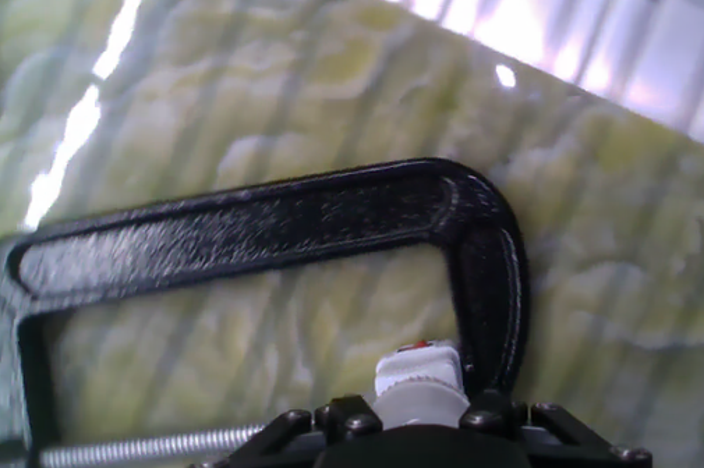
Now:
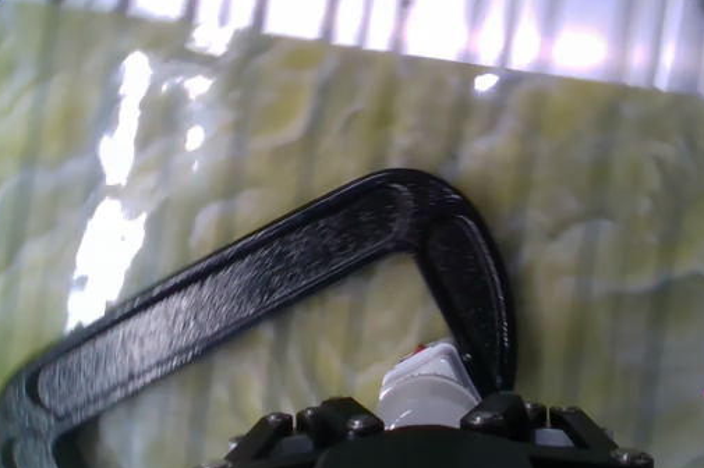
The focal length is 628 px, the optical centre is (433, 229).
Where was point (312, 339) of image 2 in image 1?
[313, 301]
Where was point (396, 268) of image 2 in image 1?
[421, 255]
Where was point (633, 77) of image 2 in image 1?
[698, 132]
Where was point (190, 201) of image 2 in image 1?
[227, 127]
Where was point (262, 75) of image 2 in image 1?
[338, 23]
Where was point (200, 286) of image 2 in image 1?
[217, 216]
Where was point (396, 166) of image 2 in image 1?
[448, 156]
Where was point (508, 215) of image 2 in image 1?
[542, 234]
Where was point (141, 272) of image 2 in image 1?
[158, 183]
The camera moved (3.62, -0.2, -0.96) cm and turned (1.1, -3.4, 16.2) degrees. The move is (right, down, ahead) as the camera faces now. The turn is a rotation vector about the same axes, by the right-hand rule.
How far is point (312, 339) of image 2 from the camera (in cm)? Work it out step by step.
Match in image 1: (313, 301)
Lens distortion: small
With the camera's turn undone = (313, 301) rotated by (-1.1, 3.4, -16.2) degrees = (377, 338)
Disparity in x = 377 - 312 = 65 px
Pixels from centre = 377 - 433 = -56 px
Depth = (focal length * move right - pixels from centre * move ahead) / disparity = (628 * 3.62 - (-56) * (-0.96)) / 65 = (2273.36 - 53.76) / 65 = 2219.6 / 65 = 34.1 cm
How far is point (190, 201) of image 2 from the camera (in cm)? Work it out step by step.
Match in image 1: (227, 127)
Lens distortion: small
With the camera's turn undone = (227, 127) rotated by (-1.1, 3.4, -16.2) degrees = (249, 196)
Disparity in x = 249 - 190 = 59 px
Pixels from centre = 249 - 433 = -184 px
Depth = (focal length * move right - pixels from centre * move ahead) / disparity = (628 * 3.62 - (-184) * (-0.96)) / 59 = (2273.36 - 176.64) / 59 = 2096.72 / 59 = 35.5 cm
